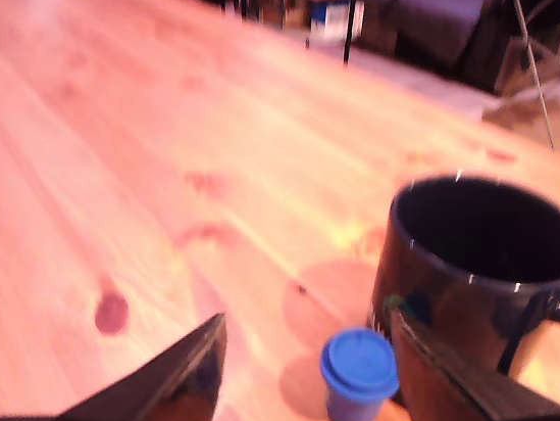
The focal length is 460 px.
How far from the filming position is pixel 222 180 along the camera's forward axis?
1.302ft

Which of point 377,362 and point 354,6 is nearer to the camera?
point 377,362

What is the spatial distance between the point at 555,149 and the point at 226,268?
2145 mm

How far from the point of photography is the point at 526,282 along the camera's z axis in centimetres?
23.8

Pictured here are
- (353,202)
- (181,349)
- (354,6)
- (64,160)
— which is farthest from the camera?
(354,6)

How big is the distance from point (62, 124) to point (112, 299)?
258 mm

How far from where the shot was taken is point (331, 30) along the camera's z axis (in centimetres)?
255.8

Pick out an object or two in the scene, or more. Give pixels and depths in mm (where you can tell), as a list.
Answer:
- table (111, 158): 418 mm
- capsule (359, 375): 195 mm
- mug (486, 270)

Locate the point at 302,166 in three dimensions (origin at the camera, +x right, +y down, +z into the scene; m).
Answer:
(0.021, -0.041, 0.421)

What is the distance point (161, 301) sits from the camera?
283 mm

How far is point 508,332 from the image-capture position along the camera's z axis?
19.3cm

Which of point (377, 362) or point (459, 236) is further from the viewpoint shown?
point (459, 236)

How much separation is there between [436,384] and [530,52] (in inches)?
96.02

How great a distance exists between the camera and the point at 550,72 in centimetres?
229.4

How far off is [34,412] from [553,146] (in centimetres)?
228.6

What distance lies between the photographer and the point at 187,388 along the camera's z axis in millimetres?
95

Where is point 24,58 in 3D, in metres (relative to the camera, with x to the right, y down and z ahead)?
(-0.330, -0.196, 0.612)

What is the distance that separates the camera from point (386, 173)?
1.365 feet
